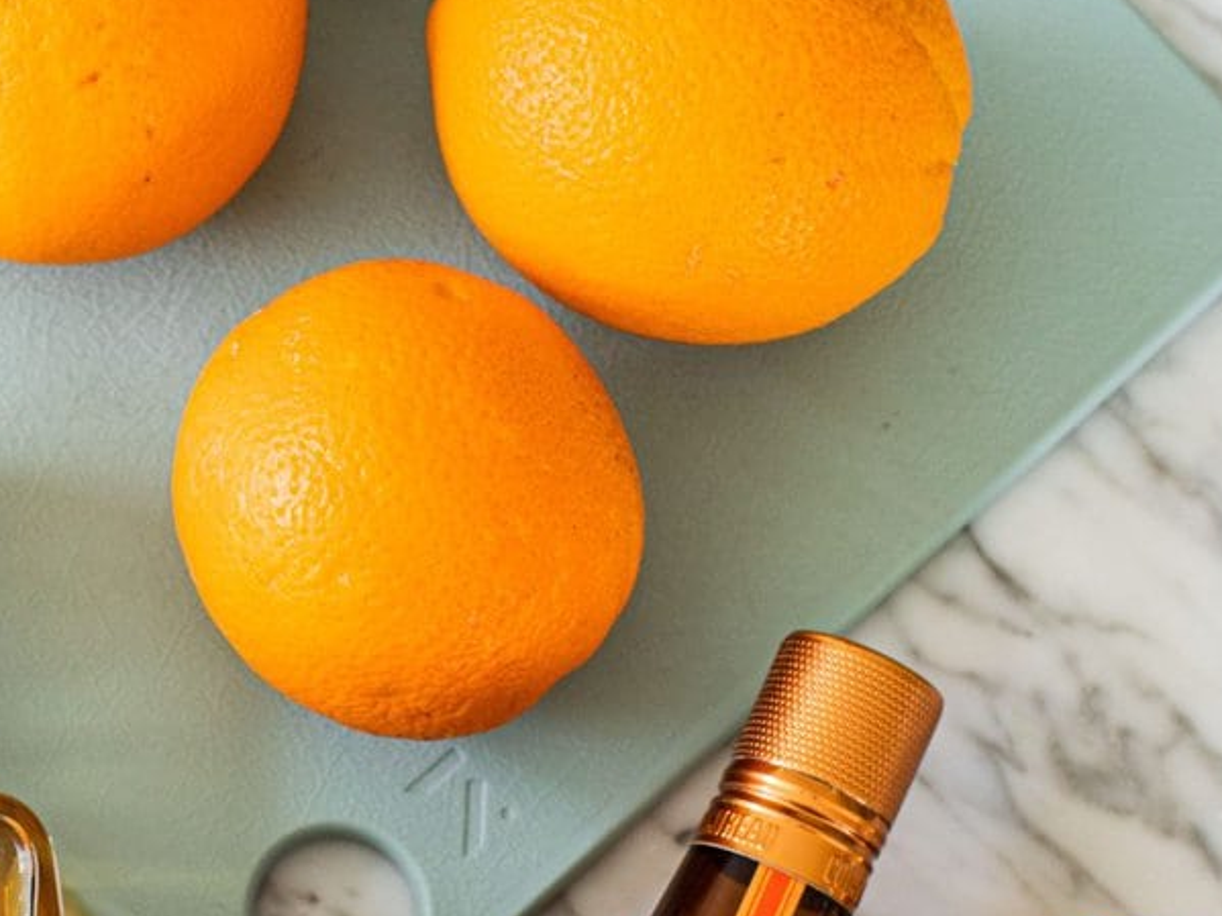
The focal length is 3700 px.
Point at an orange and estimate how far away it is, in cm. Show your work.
Location: (698, 90)
Endpoints: (435, 17), (955, 166)
Size in the image = sqrt((955 - 435)^2 + (166 - 17)^2) = 541 px
Real size ≈ 9.5 cm
Depth = focal length * real size / size in the image = 3700 * 9.5 / 541 = 65.0 cm
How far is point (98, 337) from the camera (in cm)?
72.1
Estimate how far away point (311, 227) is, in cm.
72.6
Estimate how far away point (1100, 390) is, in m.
0.73
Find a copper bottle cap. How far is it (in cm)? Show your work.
Location: (823, 761)
Endpoints: (776, 861), (874, 649)
Size in the image = sqrt((874 - 776)^2 + (861 - 649)^2) = 234 px
Real size ≈ 4.1 cm
Depth = focal length * real size / size in the image = 3700 * 4.1 / 234 = 64.8 cm
